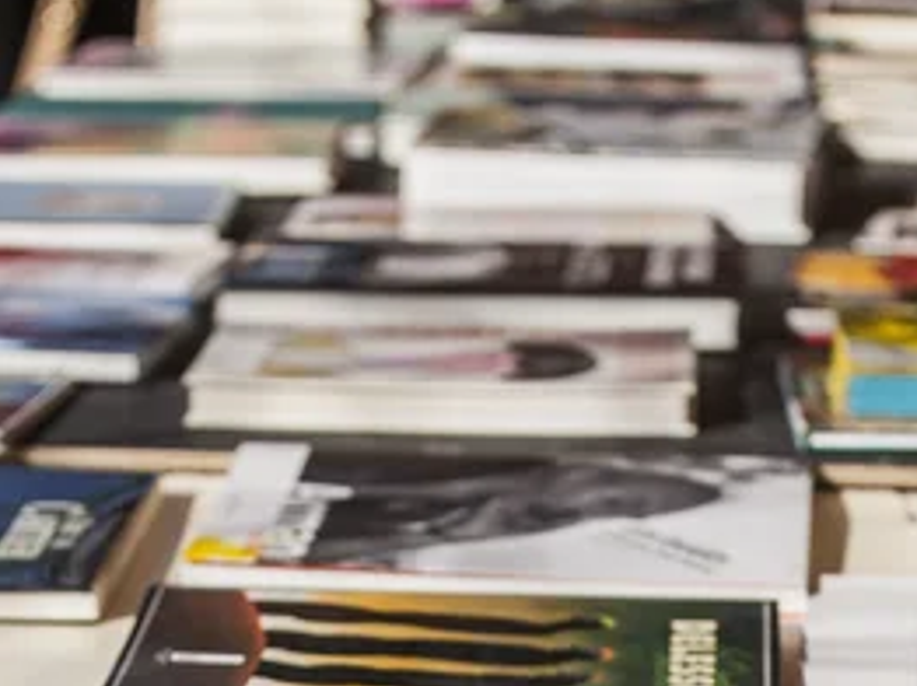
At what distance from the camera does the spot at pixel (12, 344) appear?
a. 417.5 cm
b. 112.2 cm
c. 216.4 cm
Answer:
c. 216.4 cm
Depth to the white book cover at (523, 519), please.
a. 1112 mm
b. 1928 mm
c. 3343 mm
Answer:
b. 1928 mm
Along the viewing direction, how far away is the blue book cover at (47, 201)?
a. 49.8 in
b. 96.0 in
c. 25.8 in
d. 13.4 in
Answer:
b. 96.0 in
